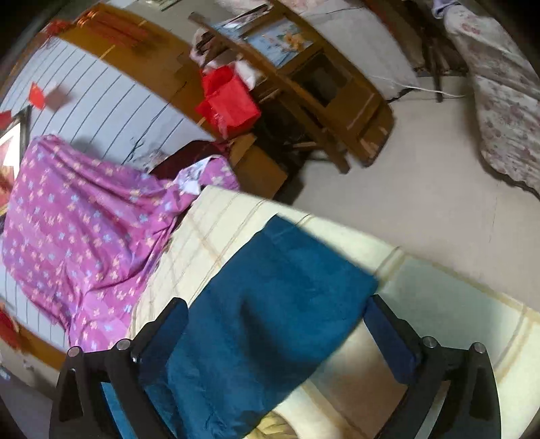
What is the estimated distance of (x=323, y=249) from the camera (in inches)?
6.12

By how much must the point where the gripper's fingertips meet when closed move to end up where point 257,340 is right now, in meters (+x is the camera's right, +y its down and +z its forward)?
(-0.011, 0.037, 0.011)

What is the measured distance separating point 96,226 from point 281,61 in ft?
3.333

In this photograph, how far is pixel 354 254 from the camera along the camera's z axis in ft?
0.475

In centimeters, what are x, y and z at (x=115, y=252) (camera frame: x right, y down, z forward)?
(-70.2, 5.9, 74.7)

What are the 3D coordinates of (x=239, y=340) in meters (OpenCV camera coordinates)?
(-0.025, 0.079, 0.149)

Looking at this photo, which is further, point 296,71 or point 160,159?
point 160,159

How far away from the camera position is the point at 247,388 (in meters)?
0.124

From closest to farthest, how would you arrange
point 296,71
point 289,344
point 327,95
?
point 289,344, point 296,71, point 327,95

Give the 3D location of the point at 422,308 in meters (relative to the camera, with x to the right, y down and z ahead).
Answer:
(0.086, 0.039, 0.091)

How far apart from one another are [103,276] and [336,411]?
3.425 feet

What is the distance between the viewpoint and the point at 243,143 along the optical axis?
0.753 meters

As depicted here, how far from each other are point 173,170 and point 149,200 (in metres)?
0.198

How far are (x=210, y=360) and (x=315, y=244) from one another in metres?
0.136

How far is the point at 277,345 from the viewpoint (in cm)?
13.0

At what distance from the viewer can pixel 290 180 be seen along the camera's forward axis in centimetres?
112.0

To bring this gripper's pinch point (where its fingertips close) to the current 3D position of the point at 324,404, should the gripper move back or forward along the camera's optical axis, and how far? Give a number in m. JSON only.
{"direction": "back", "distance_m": 0.032}

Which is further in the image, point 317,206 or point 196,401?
point 317,206

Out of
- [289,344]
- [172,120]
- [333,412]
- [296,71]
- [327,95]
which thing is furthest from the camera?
[172,120]

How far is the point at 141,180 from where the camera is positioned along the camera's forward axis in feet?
2.432

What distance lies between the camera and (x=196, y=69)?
2.397 feet

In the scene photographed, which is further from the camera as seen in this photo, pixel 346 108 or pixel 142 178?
pixel 142 178

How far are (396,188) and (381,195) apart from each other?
61 mm

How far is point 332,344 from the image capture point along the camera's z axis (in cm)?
11.4

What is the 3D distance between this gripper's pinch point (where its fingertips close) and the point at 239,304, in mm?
52

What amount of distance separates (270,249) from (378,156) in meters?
0.789

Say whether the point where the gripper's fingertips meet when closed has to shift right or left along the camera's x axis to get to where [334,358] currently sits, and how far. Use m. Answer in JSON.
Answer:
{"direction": "right", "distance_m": 0.039}
